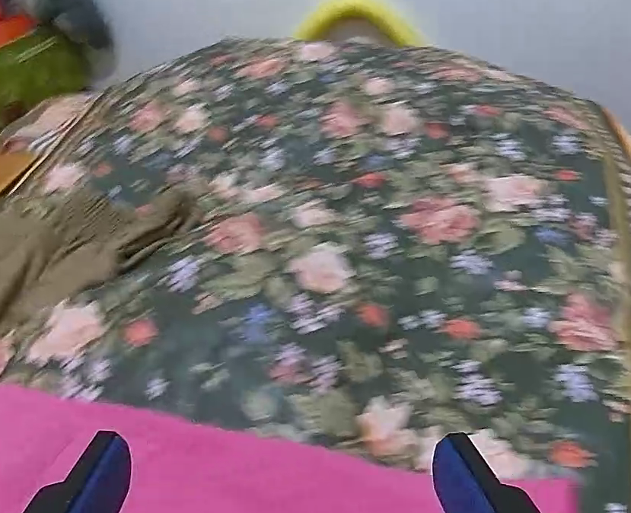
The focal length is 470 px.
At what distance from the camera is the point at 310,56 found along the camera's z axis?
0.622 meters

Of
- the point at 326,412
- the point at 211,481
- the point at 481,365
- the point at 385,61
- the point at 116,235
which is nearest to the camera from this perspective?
the point at 211,481

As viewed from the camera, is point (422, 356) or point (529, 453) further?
point (422, 356)

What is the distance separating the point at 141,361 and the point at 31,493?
0.103 meters

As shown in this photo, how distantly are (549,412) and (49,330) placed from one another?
31.4 cm

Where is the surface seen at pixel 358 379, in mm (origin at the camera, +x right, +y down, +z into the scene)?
(26, 72, 270)

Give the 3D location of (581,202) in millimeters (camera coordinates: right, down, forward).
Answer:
(229, -53, 359)

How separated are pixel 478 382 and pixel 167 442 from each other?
0.595 ft

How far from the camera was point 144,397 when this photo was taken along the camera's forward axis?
0.244 metres

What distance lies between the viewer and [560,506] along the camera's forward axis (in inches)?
6.56

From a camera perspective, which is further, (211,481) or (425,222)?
(425,222)

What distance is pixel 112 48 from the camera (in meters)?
1.488

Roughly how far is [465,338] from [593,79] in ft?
4.056

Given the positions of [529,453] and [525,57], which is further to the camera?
[525,57]

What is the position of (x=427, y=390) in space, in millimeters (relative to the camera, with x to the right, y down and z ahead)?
(67, 78, 264)

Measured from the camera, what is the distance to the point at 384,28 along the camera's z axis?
48.10 inches

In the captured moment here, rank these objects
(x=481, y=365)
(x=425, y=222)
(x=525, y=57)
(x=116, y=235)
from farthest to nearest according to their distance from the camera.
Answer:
1. (x=525, y=57)
2. (x=116, y=235)
3. (x=425, y=222)
4. (x=481, y=365)

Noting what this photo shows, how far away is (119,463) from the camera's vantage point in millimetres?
95

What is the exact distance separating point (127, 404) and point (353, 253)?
0.629 ft

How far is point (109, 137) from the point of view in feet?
1.882

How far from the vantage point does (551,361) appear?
26.0 cm

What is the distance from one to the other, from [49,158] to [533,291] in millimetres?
608

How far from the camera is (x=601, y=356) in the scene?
24.8 centimetres
